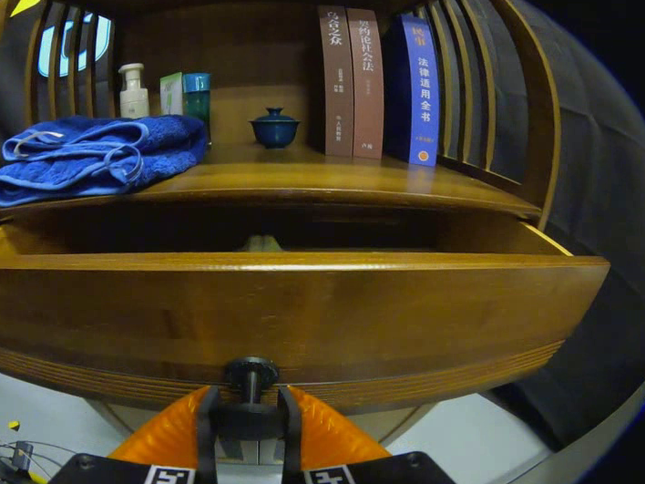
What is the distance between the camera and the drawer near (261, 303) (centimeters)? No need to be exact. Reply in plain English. The drawer near (261, 303) sits 11 centimeters from the camera.
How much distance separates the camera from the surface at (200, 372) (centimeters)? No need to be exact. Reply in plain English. From the viewpoint of this photo, the surface at (200, 372) is 13 centimeters away.
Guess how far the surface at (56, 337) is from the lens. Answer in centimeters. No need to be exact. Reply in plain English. From where the picture was taken, the surface at (56, 337) is about 10 centimeters away.
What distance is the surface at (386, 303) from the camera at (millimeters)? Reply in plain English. The distance between the lens and the surface at (386, 303) is 125 millimeters.
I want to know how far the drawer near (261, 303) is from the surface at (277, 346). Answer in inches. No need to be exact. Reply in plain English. The estimated distance from the surface at (277, 346) to the drawer near (261, 303) is 1 inch.
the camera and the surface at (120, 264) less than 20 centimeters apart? yep
